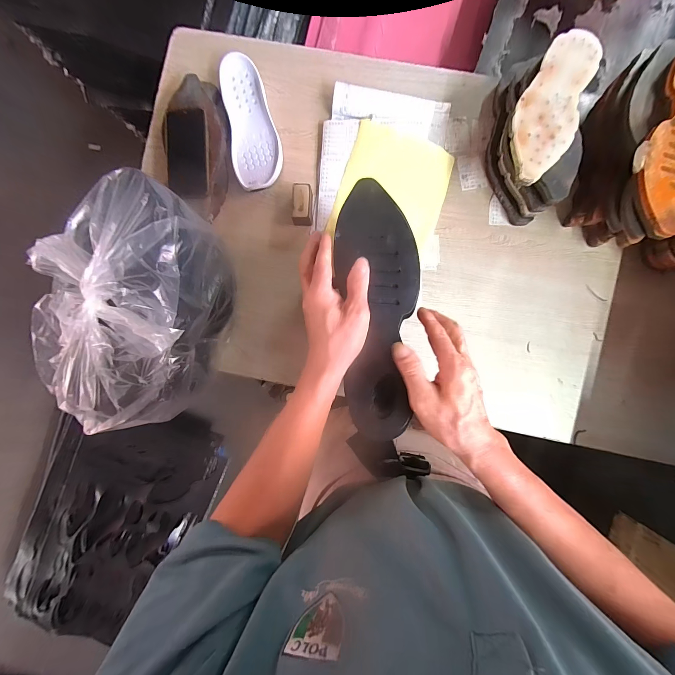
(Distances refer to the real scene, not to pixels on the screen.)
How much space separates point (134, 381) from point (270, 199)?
0.425m

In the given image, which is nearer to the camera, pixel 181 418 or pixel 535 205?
pixel 535 205

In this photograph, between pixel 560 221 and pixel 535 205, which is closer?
pixel 535 205

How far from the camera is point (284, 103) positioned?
0.610m

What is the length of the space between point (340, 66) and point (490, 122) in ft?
1.075

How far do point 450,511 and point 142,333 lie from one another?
1.174 ft

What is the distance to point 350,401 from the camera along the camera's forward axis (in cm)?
34.6

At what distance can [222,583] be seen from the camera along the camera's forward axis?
23.3 centimetres

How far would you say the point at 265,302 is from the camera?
0.596 metres

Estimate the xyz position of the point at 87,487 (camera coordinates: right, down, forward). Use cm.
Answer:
(-95.3, 57.3, 113.0)

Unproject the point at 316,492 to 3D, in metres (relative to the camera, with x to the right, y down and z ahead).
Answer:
(-0.031, 0.228, 0.436)

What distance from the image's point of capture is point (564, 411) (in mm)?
562

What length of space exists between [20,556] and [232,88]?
5.924 feet

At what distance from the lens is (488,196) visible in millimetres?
581

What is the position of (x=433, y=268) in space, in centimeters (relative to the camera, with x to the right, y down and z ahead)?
(18.9, -13.5, 58.3)

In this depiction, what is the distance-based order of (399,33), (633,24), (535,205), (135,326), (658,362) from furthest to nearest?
1. (399,33)
2. (633,24)
3. (658,362)
4. (535,205)
5. (135,326)

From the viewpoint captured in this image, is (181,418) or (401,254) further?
(181,418)

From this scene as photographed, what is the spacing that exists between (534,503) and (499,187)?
551 millimetres

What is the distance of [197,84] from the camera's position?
562 mm

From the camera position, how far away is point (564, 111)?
467 mm

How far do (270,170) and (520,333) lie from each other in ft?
1.896

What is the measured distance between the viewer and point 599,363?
556 millimetres

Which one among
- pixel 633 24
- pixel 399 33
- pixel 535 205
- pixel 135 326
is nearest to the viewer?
pixel 135 326
